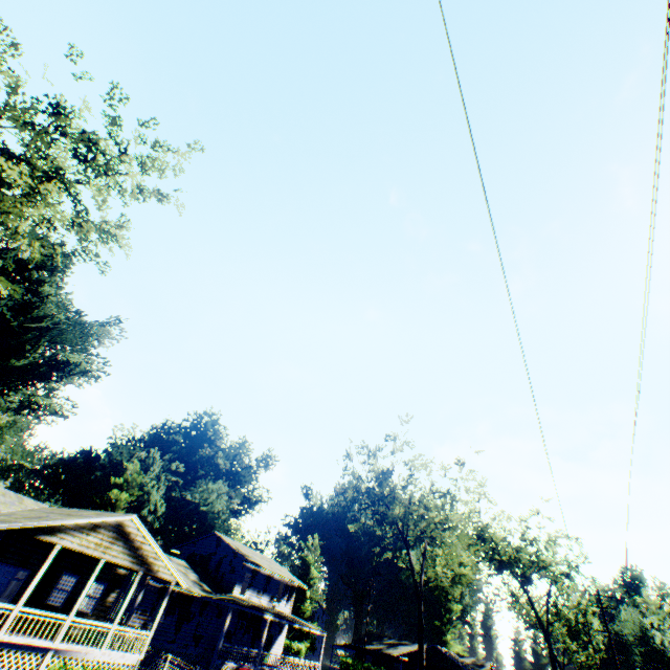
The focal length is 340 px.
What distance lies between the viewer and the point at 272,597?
3675 centimetres

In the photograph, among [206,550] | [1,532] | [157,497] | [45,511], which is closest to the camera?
[1,532]

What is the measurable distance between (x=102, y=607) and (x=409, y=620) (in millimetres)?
73359

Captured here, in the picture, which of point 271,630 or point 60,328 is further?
point 60,328

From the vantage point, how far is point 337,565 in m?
76.2

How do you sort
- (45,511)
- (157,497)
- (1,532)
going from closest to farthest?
(1,532) < (45,511) < (157,497)

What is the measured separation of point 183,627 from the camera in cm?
2805

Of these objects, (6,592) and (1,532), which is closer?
(1,532)

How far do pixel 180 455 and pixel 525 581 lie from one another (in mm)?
57073

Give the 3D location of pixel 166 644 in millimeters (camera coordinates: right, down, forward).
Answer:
(-13331, 24543, 26578)

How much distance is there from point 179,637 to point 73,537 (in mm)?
18013

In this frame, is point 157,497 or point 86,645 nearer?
point 86,645

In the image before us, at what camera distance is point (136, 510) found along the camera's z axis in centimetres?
4538

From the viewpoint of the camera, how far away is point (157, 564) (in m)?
20.2

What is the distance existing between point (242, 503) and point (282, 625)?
20066 mm

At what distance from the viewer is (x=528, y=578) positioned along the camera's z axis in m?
48.8

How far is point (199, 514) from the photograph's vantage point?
49656 mm

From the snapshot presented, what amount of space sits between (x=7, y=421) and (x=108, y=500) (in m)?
39.9

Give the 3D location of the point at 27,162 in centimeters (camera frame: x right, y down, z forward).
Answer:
(-1272, -713, 1387)

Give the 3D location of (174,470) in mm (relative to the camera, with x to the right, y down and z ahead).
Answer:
(-24674, 20816, 51438)

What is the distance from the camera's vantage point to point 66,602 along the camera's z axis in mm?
20094

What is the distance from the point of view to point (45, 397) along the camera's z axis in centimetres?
4306

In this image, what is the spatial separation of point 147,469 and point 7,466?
39.9 meters
